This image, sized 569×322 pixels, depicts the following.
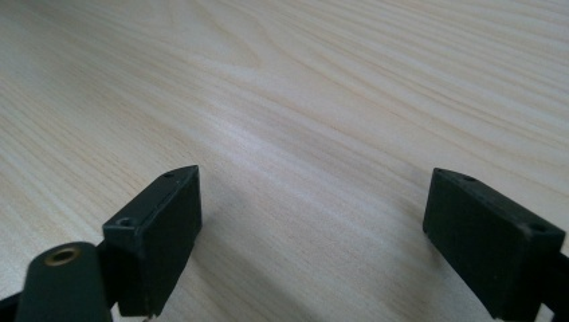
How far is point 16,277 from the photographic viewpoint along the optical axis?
0.299ft

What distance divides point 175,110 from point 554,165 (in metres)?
0.16

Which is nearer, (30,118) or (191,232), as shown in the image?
(191,232)

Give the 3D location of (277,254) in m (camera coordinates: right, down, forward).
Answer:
(-0.002, 0.031, 0.098)

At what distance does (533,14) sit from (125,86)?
21.8 centimetres

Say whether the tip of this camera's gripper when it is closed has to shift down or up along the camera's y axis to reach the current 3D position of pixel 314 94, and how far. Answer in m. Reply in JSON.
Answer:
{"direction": "up", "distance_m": 0.037}

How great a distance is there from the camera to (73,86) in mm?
135

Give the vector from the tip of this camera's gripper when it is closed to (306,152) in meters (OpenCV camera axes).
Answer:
(0.000, -0.010, 0.005)

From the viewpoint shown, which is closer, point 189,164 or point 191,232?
point 191,232

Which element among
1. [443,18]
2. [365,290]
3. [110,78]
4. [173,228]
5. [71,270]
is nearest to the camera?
[71,270]

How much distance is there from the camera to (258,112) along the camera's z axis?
0.13m

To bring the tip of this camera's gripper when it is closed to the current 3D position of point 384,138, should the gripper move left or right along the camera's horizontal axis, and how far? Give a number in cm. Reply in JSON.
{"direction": "right", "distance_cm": 3.3}

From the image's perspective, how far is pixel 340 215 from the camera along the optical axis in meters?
0.10

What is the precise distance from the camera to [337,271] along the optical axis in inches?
3.74

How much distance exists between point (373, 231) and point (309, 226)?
0.074 ft

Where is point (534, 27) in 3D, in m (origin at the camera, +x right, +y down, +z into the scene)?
(0.134, -0.071, 0.155)

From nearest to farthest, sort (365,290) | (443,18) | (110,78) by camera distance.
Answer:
(365,290) → (110,78) → (443,18)

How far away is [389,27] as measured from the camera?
155mm

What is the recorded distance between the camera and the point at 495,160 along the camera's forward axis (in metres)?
0.12

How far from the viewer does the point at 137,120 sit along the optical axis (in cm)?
12.5

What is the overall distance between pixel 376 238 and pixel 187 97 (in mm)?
99

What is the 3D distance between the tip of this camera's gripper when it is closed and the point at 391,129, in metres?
0.04

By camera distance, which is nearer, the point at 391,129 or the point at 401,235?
the point at 401,235

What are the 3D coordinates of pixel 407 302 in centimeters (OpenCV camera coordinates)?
(3.9, 4.4, 9.1)

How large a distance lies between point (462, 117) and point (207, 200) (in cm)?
11.2

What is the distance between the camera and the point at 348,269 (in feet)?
0.31
